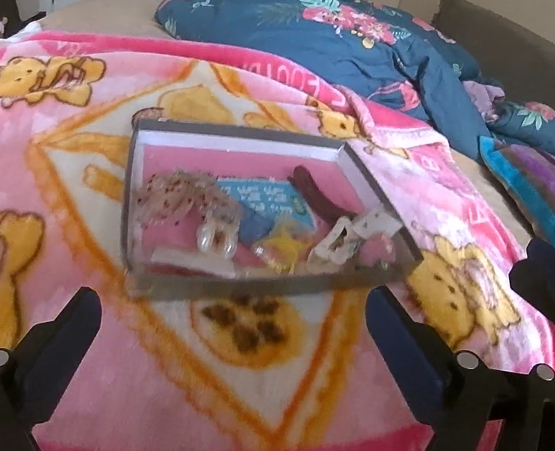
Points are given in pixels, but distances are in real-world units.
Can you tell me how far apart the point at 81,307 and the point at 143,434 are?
13.9cm

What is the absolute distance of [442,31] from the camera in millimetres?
1701

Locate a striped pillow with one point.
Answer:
(549, 204)

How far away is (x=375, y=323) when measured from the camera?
0.11m

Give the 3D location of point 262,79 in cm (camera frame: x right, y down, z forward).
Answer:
(-2.2, -27.6, 57.2)

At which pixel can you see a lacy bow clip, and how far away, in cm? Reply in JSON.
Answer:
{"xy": [174, 199], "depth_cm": 27.5}

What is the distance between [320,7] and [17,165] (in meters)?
0.69

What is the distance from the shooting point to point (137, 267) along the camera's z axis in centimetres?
23.8

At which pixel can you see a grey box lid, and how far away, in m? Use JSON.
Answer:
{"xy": [258, 286], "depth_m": 0.266}

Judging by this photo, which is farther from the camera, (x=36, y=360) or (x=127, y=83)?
(x=127, y=83)

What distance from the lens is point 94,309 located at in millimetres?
96

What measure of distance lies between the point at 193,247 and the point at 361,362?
0.594 ft

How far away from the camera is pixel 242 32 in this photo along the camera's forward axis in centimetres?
62.2

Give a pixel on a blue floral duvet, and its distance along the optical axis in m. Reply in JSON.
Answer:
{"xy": [338, 40], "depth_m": 0.606}

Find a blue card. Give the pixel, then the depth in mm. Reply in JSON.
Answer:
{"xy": [264, 201], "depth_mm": 369}

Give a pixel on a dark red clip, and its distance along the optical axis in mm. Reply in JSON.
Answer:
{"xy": [311, 191], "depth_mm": 401}

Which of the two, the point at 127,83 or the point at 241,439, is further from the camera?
the point at 127,83

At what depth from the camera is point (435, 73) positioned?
66.3cm

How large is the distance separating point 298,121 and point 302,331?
1.257 ft

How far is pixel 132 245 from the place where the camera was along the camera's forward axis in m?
0.25

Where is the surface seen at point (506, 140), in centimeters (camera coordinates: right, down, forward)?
(70.1, -23.3, 77.8)

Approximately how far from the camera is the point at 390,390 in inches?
9.75

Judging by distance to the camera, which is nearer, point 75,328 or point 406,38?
point 75,328
